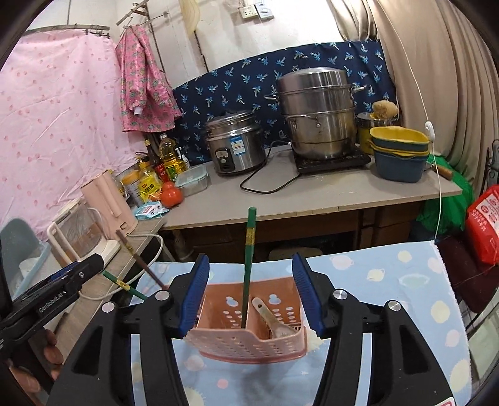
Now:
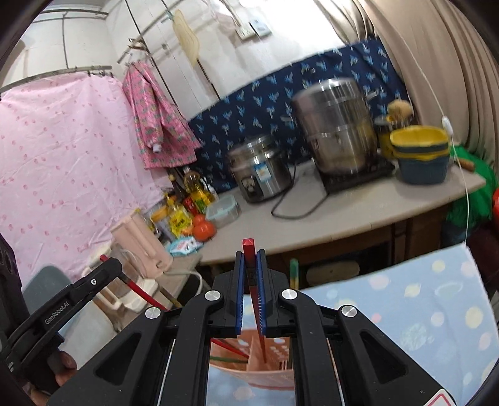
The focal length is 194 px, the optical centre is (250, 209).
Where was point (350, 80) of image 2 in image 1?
[340, 71]
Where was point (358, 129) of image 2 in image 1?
[339, 117]
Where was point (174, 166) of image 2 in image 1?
[152, 131]
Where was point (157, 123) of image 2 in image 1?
[143, 87]
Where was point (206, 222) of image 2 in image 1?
[174, 189]
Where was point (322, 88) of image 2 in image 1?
[310, 72]
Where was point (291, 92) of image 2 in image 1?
[280, 75]
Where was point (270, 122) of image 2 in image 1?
[253, 101]
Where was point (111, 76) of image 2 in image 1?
[108, 36]
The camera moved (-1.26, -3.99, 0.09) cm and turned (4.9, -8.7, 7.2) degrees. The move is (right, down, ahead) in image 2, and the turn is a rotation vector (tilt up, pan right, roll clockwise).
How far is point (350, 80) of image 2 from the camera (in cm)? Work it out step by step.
Match in image 1: (340, 71)
Lens distortion: too large to triangulate
Estimated depth ≈ 46.0 cm
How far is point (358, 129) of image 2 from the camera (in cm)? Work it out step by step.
Match in image 1: (339, 117)
Lens distortion: too large to triangulate
Estimated depth ≈ 52.1 cm
